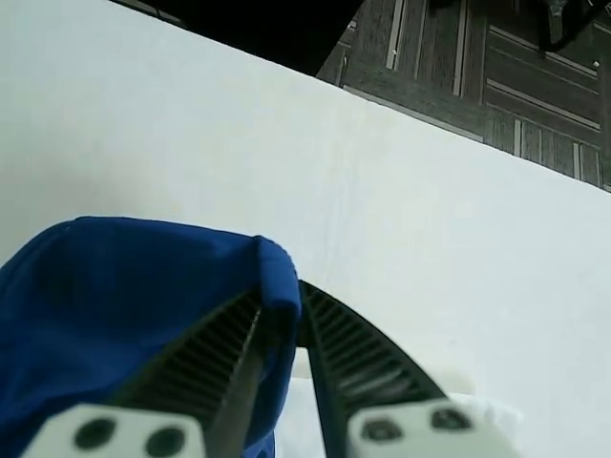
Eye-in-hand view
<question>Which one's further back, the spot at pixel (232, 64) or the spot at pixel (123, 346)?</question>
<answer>The spot at pixel (232, 64).</answer>
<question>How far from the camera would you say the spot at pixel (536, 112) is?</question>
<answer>1383 mm.</answer>
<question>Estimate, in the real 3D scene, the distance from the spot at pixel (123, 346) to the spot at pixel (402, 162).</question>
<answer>235 mm.</answer>
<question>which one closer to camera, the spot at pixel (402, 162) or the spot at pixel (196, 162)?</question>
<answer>The spot at pixel (196, 162).</answer>
